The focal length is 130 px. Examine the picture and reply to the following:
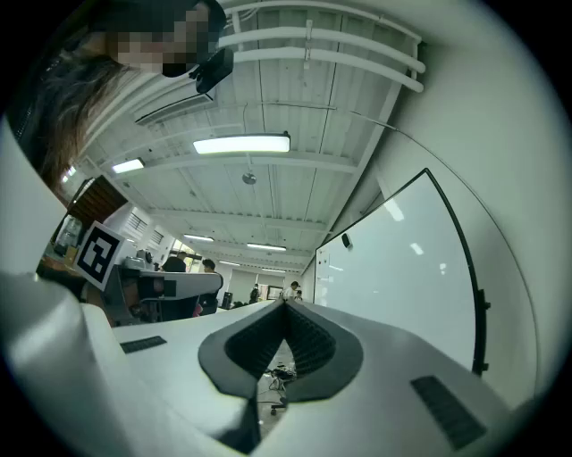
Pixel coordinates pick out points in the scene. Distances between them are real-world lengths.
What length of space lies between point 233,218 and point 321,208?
2.107 meters

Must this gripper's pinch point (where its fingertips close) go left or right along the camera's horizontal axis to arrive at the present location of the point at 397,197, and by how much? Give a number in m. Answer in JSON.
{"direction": "right", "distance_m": 0.631}

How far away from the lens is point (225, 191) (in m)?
2.533

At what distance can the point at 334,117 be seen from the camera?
1.199 metres

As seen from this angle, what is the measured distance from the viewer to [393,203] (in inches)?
25.05

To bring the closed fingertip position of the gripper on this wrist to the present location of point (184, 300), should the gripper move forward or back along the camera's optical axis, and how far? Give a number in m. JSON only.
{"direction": "forward", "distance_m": 0.030}

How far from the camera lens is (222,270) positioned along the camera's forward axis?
4.722 metres

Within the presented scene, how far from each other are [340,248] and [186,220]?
14.815ft

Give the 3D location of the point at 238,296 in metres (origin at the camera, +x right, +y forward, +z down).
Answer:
(-1.691, 4.385, 2.317)

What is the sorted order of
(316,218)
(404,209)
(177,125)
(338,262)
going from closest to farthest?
(404,209) → (338,262) → (177,125) → (316,218)

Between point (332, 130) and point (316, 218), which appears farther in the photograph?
point (316, 218)

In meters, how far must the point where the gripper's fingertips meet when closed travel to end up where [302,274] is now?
5.018

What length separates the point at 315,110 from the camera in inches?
46.07

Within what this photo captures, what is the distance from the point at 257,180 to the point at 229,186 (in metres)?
0.630

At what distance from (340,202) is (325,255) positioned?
4.349 feet

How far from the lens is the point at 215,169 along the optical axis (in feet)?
6.678

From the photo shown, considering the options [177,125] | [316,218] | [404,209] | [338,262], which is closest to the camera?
[404,209]

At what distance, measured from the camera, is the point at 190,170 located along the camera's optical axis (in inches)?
81.29

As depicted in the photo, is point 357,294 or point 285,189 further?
point 285,189

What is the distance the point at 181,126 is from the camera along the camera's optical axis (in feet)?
4.340

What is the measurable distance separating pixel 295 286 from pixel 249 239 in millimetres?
2146

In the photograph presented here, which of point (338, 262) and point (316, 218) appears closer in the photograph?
point (338, 262)

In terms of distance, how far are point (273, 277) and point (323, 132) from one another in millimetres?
4560

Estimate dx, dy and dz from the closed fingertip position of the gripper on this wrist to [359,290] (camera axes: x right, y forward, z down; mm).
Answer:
(463, 626, 310)

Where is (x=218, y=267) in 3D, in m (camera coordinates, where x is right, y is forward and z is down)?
(-2.561, 4.746, 1.357)

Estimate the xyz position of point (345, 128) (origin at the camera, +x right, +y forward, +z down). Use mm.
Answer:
(704, 1282, -1227)

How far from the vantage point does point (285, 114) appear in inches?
49.35
